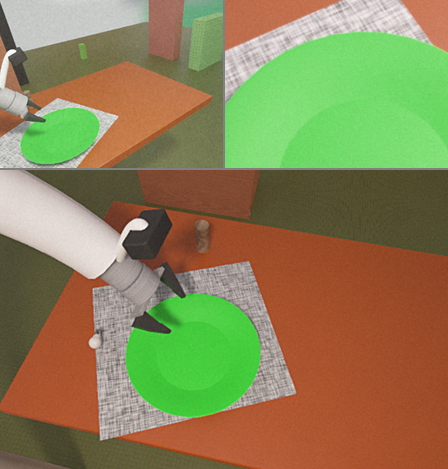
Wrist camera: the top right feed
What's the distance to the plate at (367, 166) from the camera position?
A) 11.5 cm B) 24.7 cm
B
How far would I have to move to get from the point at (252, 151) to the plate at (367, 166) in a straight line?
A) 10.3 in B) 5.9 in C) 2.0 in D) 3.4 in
D
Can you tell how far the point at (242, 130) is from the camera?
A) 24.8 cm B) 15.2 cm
A
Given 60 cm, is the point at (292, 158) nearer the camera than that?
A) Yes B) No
A
